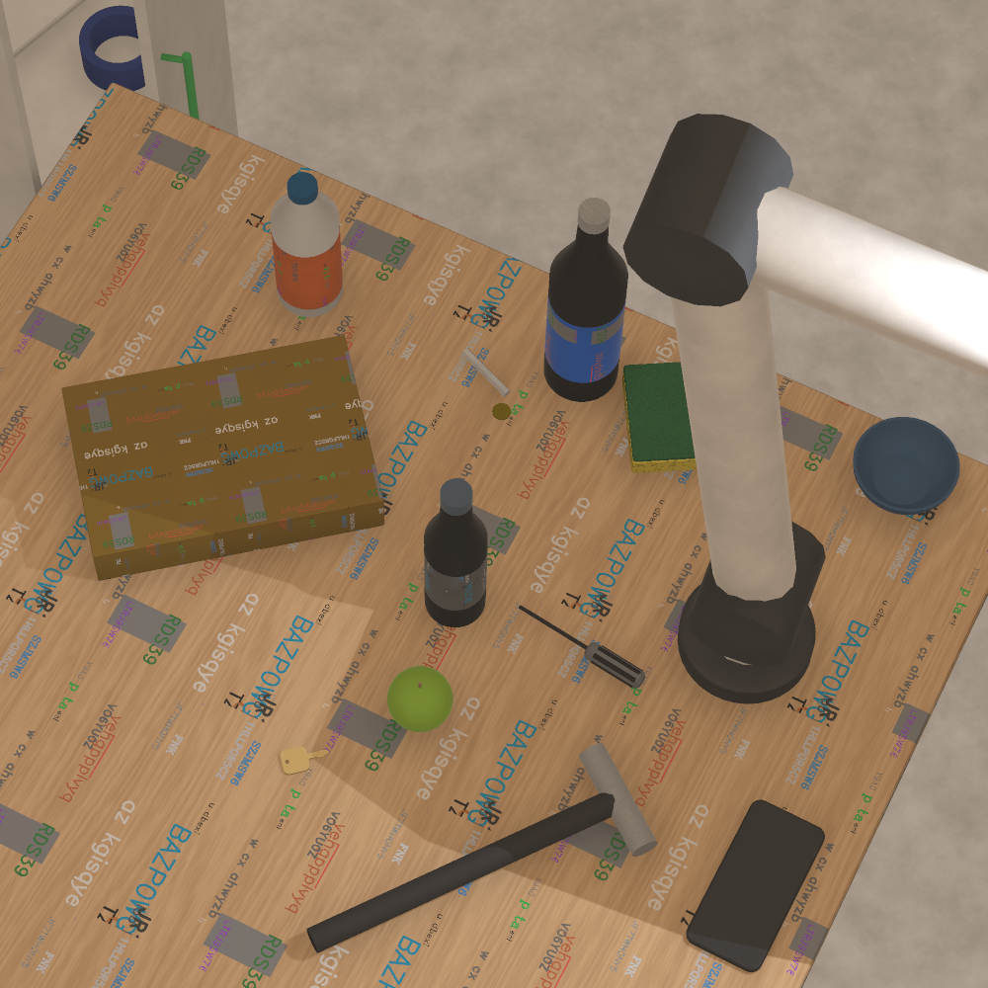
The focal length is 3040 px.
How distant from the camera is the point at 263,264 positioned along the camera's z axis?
314.7cm

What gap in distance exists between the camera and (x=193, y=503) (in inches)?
116.45

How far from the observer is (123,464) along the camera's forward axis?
2976 mm

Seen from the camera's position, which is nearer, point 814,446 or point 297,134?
point 814,446

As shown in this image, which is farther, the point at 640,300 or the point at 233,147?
the point at 640,300

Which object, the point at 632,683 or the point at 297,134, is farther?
the point at 297,134

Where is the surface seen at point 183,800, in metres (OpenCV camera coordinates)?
(-0.294, 0.290, 2.877)

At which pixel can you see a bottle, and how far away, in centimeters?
(586, 309), 291.5 centimeters

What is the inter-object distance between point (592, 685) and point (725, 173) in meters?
0.786

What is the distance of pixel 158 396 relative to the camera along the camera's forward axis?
3011 mm

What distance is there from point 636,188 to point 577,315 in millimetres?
1341

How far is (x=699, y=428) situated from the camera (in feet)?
8.384

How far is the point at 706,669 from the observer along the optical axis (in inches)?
114.55

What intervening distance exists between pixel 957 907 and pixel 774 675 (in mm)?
975

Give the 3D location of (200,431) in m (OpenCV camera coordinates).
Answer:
(-0.289, -0.062, 2.994)

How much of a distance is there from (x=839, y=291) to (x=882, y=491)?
29.93 inches

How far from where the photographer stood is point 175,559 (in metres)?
2.975

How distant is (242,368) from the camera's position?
302.7 centimetres

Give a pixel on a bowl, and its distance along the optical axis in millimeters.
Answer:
(906, 465), 3048 millimeters
